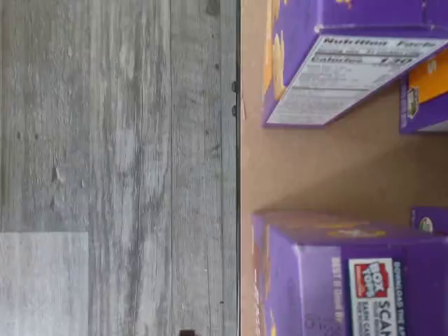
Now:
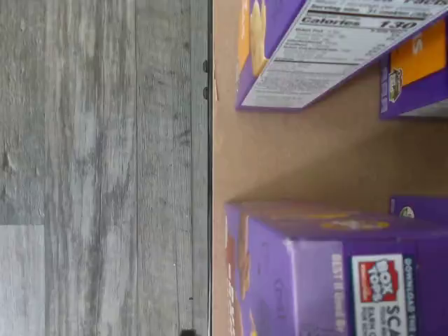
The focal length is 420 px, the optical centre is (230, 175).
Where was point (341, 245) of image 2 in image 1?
[339, 250]
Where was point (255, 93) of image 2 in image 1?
[278, 113]
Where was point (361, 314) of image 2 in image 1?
[357, 308]
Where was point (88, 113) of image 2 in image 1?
[128, 130]
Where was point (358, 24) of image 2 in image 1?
[361, 61]
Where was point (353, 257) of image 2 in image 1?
[350, 260]
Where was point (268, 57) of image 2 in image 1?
[286, 85]
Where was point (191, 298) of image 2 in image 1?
[221, 302]
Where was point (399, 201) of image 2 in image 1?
[418, 212]
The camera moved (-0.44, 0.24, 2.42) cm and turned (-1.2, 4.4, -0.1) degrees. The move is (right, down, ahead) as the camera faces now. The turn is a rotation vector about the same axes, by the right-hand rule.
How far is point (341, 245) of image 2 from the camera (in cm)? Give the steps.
Match in image 1: (339, 250)
Lens distortion: small
With the camera's turn undone = (339, 250) rotated by (1.2, -4.4, 0.1) degrees = (305, 240)
Parallax in x = 305 - 341 = -36 px
Pixels from centre = 305 - 230 = 75 px
Depth = (focal length * move right - pixels from centre * move ahead) / parallax = (420 * (-0.44) - 75 * 2.42) / (-36) = (-184.8 - 181.5) / (-36) = -366.3 / (-36) = 10.2 cm
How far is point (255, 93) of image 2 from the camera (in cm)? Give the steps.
Match in image 1: (278, 113)
Lens distortion: small
With the camera's turn undone = (278, 113) rotated by (1.2, -4.4, 0.1) degrees = (246, 104)
Parallax in y = 104 - 93 = 11 px
Pixels from centre = 104 - 175 = -71 px
Depth = (focal length * move down - pixels from centre * move ahead) / parallax = (420 * 0.24 - (-71) * 2.42) / 11 = (100.8 - (-171.82)) / 11 = 272.62 / 11 = 24.8 cm
